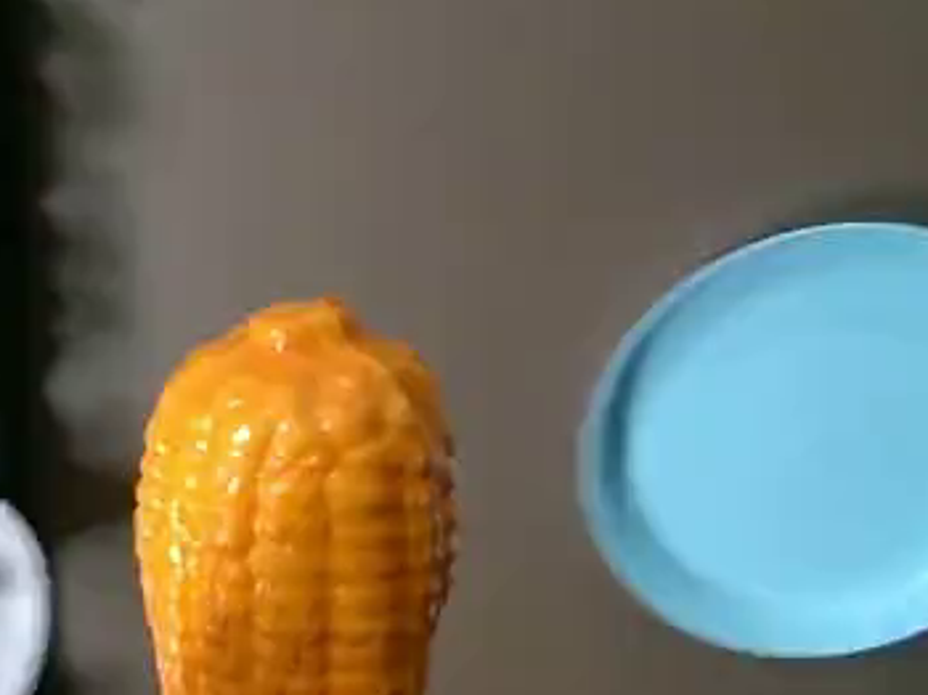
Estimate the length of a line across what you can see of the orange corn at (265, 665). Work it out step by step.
Actual span ≈ 3.6 cm
Opposite edges: (157, 665), (425, 665)
Span in the image = 425 − 157 = 268 px
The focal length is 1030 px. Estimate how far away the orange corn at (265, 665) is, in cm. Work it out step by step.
Distance from the camera = focal length × actual span ÷ span in the image = 1030 × 3.6 ÷ 268 = 13.8 cm
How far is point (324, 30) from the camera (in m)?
0.375
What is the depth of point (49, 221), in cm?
41.2
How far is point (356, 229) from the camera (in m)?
0.401
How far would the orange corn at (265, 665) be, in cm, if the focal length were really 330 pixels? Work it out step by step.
Distance from the camera = focal length × actual span ÷ span in the image = 330 × 3.6 ÷ 268 = 4.4 cm
